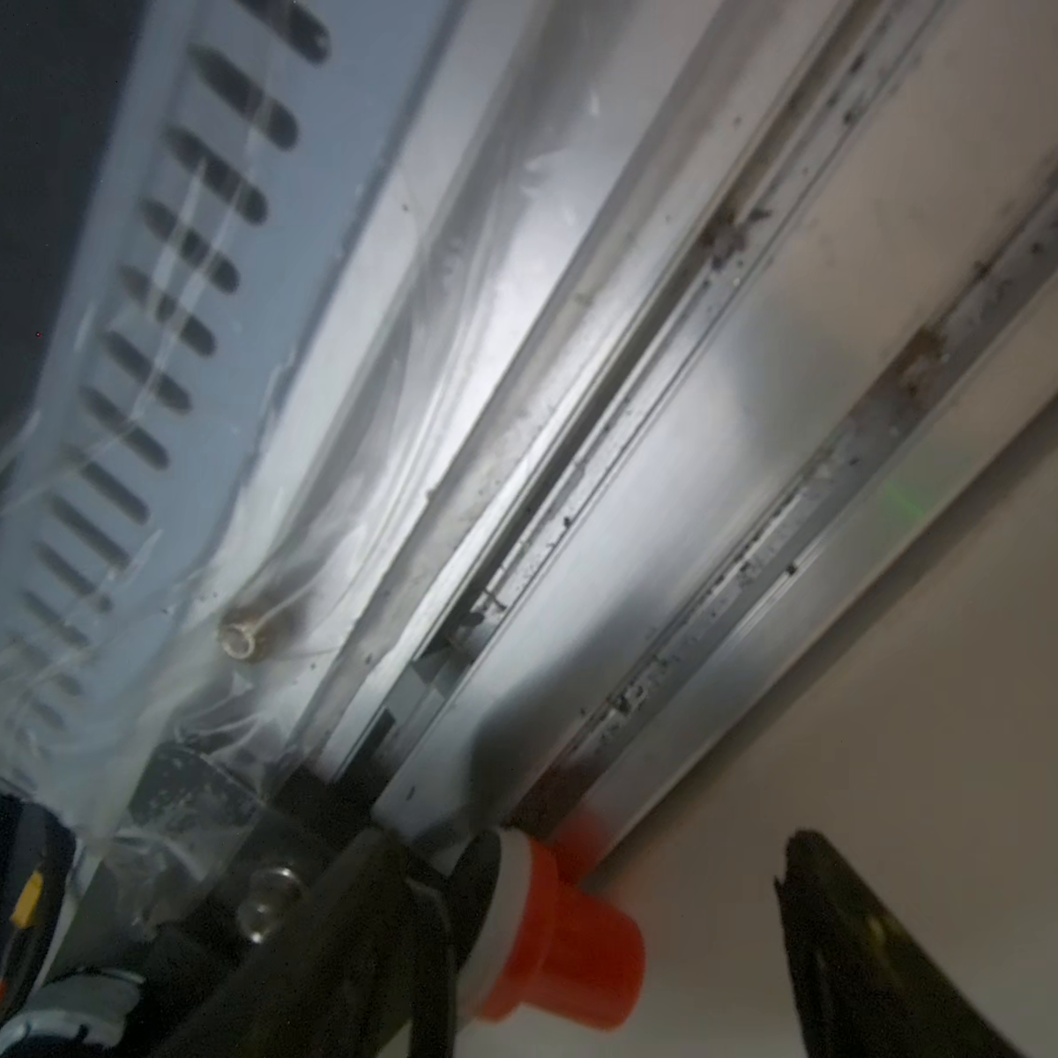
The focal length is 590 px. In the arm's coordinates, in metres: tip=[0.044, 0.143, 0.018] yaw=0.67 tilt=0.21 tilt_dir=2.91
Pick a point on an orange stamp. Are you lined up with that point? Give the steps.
Orange stamp: at (565, 954)
Going straight down, the gripper lands at: (604, 795)
Gap right in the picture ≈ -0.005 m
Gap up in the picture ≈ -0.015 m
Picture right, in the arm's axes = (cos(yaw), sin(yaw)) = (cos(0.67), sin(0.67)) = (0.784, 0.621)
Picture up, in the arm's axes = (-sin(yaw), cos(yaw)) = (-0.621, 0.784)
Move = gap right × picture right + gap up × picture up = -0.005 × (0.784, 0.621) + (-0.015) × (-0.621, 0.784) = (0.005, -0.015) m
Target = tip + move = (0.044, 0.143) + (0.005, -0.015) = (0.049, 0.128) m
Length of the move = √(0.005² + (-0.015)²) = 0.016 m
Lined up (within 0.02 m)? 0.016 < 0.02, so yes
